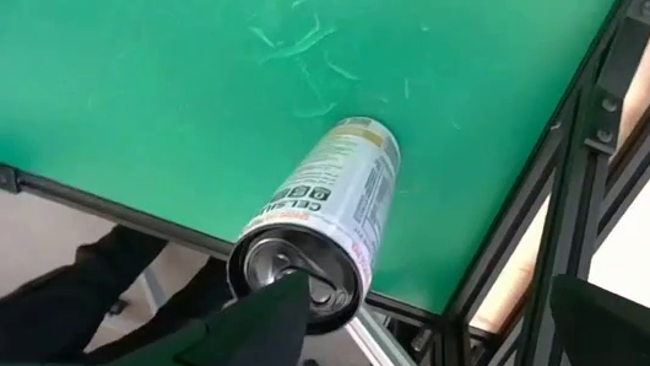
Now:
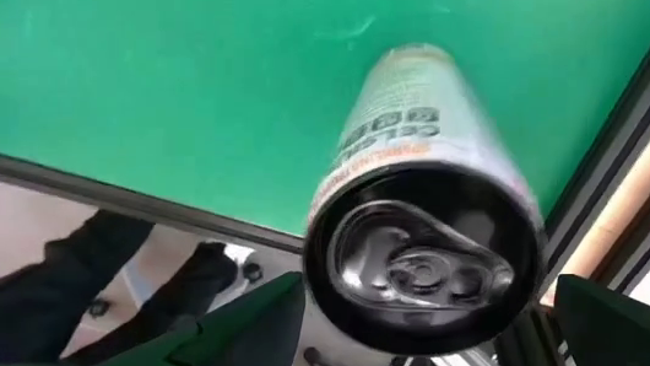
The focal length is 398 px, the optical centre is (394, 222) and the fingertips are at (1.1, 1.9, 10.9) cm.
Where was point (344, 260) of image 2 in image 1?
[258, 269]
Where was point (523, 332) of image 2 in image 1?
[447, 348]
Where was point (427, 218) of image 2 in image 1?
[305, 259]
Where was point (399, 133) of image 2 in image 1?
[298, 204]
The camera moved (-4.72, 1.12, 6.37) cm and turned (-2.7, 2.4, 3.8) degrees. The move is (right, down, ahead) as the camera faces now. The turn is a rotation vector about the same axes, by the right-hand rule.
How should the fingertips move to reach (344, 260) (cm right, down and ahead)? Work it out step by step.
In image 1: (258, 269)
Lens distortion: small
With the camera's turn undone = (258, 269) rotated by (2.7, -2.4, -3.8) degrees = (243, 260)
Disparity in x = 243 − 344 = -101 px
Pixels from centre = 243 − 394 = -151 px
Depth = (focal length × move right − pixels from centre × move ahead) / disparity = (398 × (-4.72) − (-151) × 6.37) / (-101) = (-1878.56 − (-961.87)) / (-101) = -916.69 / (-101) = 9.1 cm
Right of the camera = (x − centre x) × depth / focal length = (344 − 394) × 9.1 / 398 = -1.1 cm
Down from the camera = (y − centre y) × depth / focal length = (260 − 222) × 9.1 / 398 = 0.9 cm
Offset = (right, down, depth) − fingertips = (-1.1, 0.9, 9.1) − (1.1, 1.9, 10.9) = (-2.2, -1.0, -1.8) cm
Between the fingers? maybe
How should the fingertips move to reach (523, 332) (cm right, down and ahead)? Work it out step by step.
In image 1: (447, 348)
Lens distortion: small
With the camera's turn undone = (447, 348) rotated by (2.7, -2.4, -3.8) degrees = (437, 324)
Disparity in x = 437 − 523 = -86 px
Pixels from centre = 437 − 394 = 43 px
Depth = (focal length × move right − pixels from centre × move ahead) / disparity = (398 × (-4.72) − 43 × 6.37) / (-86) = (-1878.56 − 273.91) / (-86) = -2152.47 / (-86) = 25.0 cm
Right of the camera = (x − centre x) × depth / focal length = (523 − 394) × 25.0 / 398 = 8.1 cm
Down from the camera = (y − centre y) × depth / focal length = (332 − 222) × 25.0 / 398 = 6.9 cm
Offset = (right, down, depth) − fingertips = (8.1, 6.9, 25.0) − (1.1, 1.9, 10.9) = (7.0, 5.0, 14.1) cm
Between the fingers? no
